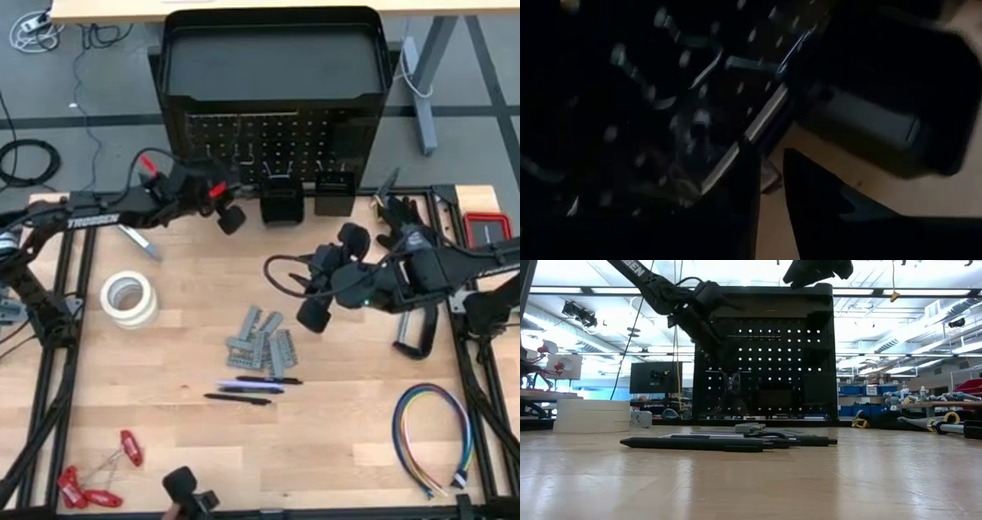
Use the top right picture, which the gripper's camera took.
need to line the fingers up with the hook seen at column 743, row 65, which way, left or right?
Left

Forward distance along the approach axis, fingertips to the hook seen at column 743, row 65 (meters)?
0.130 meters

Teleop check: in the wrist view, should I jog up or down to line up with the hook seen at column 743, row 65, and how far (meters)?
0.017 meters up

